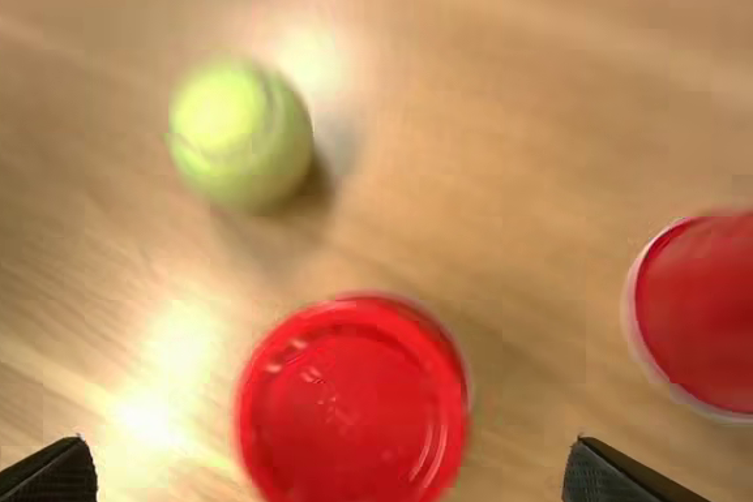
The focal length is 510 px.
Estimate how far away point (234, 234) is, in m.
0.261
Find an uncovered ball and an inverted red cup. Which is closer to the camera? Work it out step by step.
Uncovered ball: at (242, 132), depth: about 20.0 cm
Inverted red cup: at (351, 416), depth: about 12.9 cm
Comparison: 12.9 < 20.0
Answer: inverted red cup
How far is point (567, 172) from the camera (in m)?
0.246
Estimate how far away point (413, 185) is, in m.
0.254
